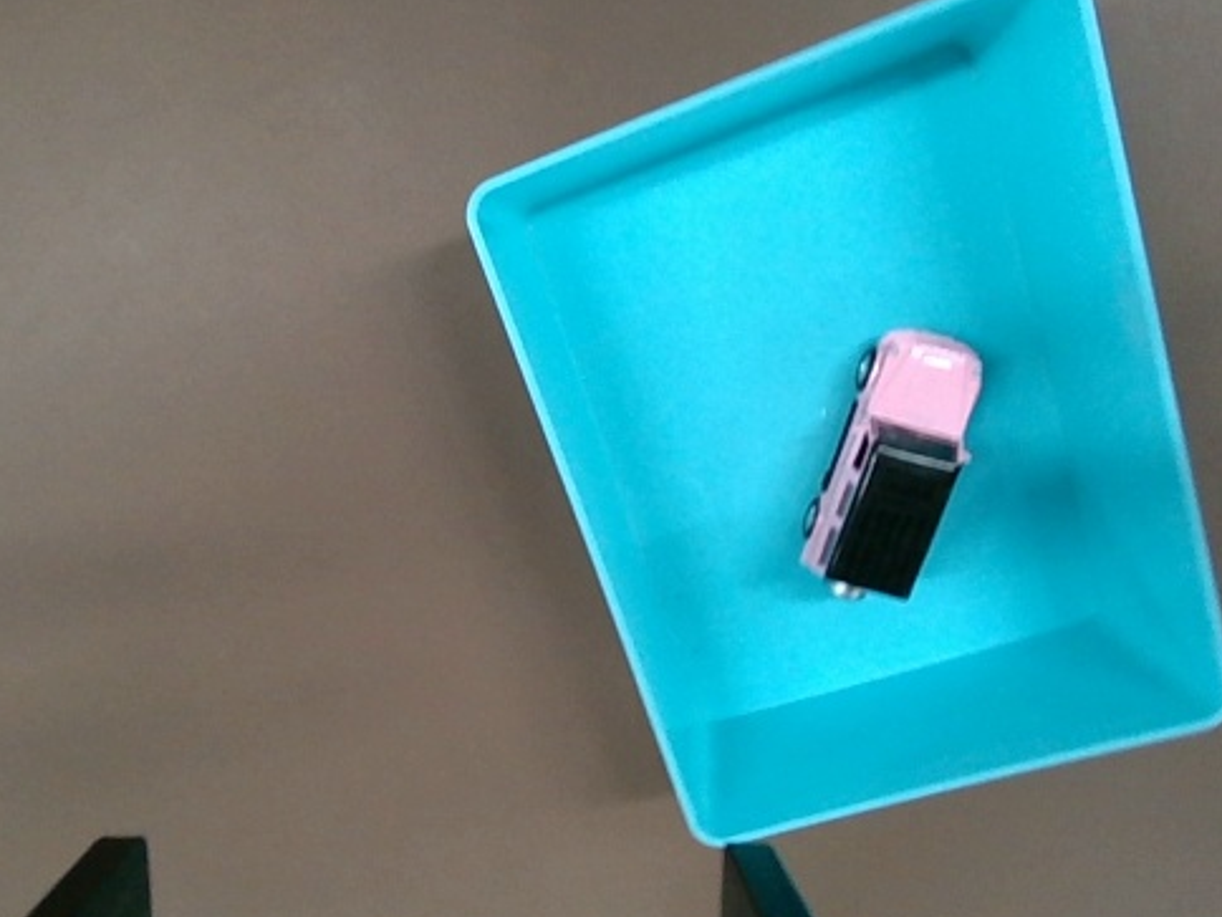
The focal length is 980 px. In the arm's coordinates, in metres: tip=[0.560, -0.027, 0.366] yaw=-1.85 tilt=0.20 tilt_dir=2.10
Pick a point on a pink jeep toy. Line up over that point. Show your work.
Pink jeep toy: at (889, 461)
Where the gripper would land: (566, 484)
Error right in the picture ≈ 0.146 m
Error up in the picture ≈ 0.003 m
Picture right, in the arm's axes = (cos(yaw), sin(yaw)) = (cos(-1.85), sin(-1.85)) = (-0.276, -0.961)
Picture up, in the arm's axes = (-sin(yaw), cos(yaw)) = (0.961, -0.276)
Move = error right · picture right + error up · picture up = 0.146 · (-0.276, -0.961) + 0.003 · (0.961, -0.276) = (-0.037, -0.141) m
New position = tip + move = (0.560, -0.027) + (-0.037, -0.141) = (0.523, -0.168) m
Length of the move = √((-0.037)² + (-0.141)²) = 0.146 m
Lined up before moving (within 0.02 m)? 0.146 ≥ 0.02, so no
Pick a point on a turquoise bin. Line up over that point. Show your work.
Turquoise bin: at (569, 420)
Where the gripper would land: (566, 484)
Error right in the picture ≈ -0.002 m
Error up in the picture ≈ 0.020 m
Picture right, in the arm's axes = (cos(yaw), sin(yaw)) = (cos(-1.85), sin(-1.85)) = (-0.276, -0.961)
Picture up, in the arm's axes = (-sin(yaw), cos(yaw)) = (0.961, -0.276)
Move = error right · picture right + error up · picture up = -0.002 · (-0.276, -0.961) + 0.020 · (0.961, -0.276) = (0.020, -0.004) m
New position = tip + move = (0.560, -0.027) + (0.020, -0.004) = (0.580, -0.031) m
Length of the move = √(0.020² + (-0.004)²) = 0.02040 m
Lined up before moving (within 0.02 m)? 0.02040 ≥ 0.02, so no
